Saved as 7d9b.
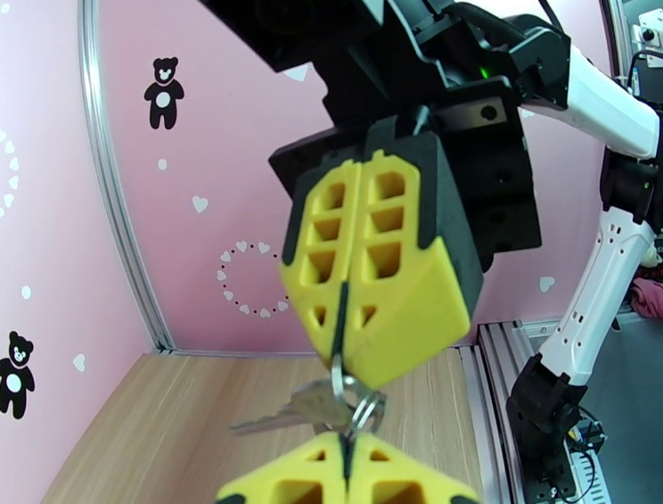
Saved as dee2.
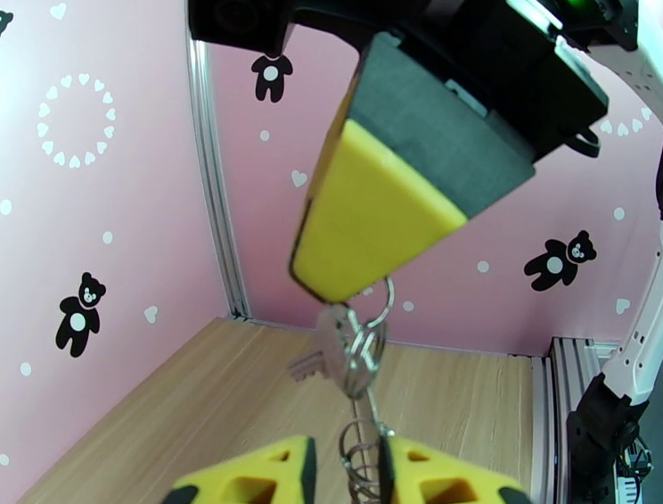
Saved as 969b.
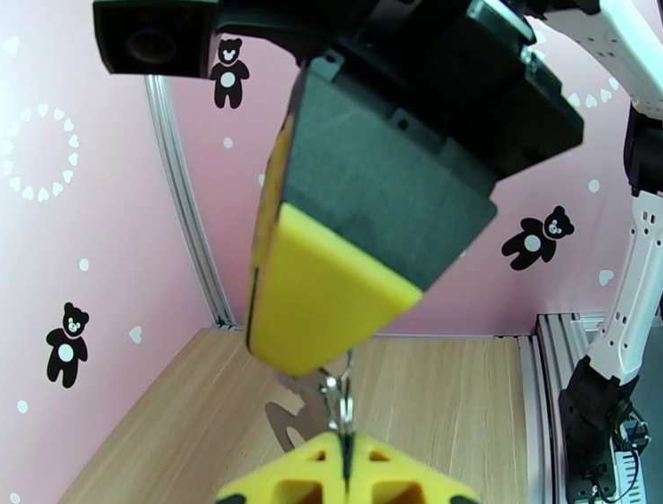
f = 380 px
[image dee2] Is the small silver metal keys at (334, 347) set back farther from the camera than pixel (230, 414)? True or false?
false
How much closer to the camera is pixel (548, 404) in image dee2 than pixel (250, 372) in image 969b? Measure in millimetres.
192 mm
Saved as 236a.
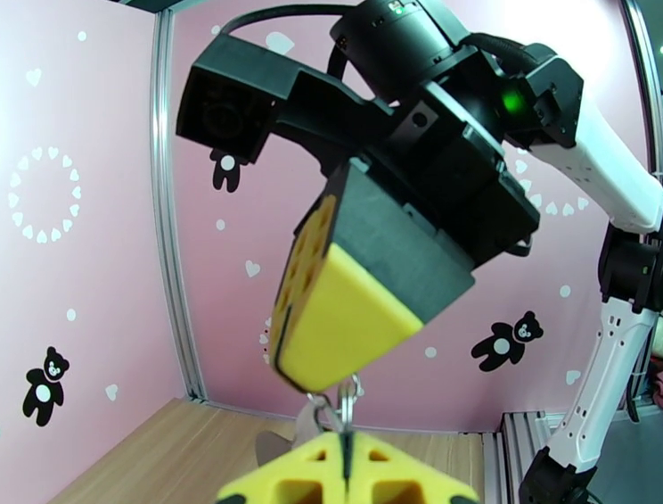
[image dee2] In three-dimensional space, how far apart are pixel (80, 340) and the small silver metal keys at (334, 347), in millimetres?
~631 mm
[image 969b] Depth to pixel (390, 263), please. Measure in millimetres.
~77 mm
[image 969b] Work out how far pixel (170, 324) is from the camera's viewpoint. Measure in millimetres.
~764 mm
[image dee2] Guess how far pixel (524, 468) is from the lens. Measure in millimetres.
~369 mm
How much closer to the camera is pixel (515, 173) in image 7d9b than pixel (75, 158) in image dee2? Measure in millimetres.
386 mm
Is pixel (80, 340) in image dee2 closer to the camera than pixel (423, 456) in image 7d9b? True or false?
false
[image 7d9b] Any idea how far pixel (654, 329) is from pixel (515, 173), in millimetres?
~734 mm
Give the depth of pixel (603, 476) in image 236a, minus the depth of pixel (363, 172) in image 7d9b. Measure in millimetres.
267 mm
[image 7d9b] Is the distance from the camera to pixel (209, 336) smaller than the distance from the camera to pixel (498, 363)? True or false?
false
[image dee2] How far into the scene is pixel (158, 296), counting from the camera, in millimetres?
~707 mm
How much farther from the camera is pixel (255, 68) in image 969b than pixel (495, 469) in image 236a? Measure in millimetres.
140 mm
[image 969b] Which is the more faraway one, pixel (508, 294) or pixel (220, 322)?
pixel (220, 322)
